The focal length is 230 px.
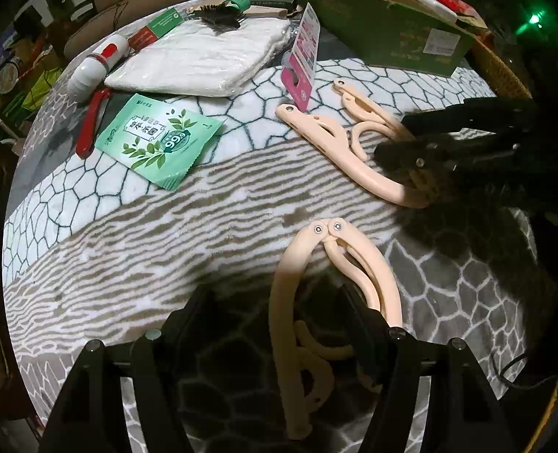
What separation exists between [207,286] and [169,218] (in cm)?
5.0

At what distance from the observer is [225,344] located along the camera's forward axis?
0.354ft

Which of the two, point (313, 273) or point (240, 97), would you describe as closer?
point (313, 273)

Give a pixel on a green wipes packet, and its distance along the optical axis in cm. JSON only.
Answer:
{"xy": [160, 139], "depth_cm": 14.4}

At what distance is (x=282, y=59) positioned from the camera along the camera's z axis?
0.595 feet

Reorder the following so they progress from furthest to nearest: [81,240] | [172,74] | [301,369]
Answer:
[172,74] > [81,240] > [301,369]

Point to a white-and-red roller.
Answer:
(94, 66)

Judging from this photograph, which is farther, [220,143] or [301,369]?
[220,143]

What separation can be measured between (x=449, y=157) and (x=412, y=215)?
56 mm

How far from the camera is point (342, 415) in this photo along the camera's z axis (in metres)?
0.09

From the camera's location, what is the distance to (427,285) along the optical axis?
4.67 inches

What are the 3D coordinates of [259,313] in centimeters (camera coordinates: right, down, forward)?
(-1.0, 4.6, 11.4)

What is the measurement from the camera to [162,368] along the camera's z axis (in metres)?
0.06

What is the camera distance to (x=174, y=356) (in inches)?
2.52

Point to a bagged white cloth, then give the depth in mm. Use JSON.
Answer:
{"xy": [203, 63], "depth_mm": 154}

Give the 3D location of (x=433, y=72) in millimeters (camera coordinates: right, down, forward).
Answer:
(203, -203, 191)

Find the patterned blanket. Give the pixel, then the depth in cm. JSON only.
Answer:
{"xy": [138, 242], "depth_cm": 12.4}

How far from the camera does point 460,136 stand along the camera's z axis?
16.2 cm

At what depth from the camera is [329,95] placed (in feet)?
0.54

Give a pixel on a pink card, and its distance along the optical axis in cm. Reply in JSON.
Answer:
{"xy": [302, 59], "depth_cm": 15.1}

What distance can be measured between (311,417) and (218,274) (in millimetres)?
101
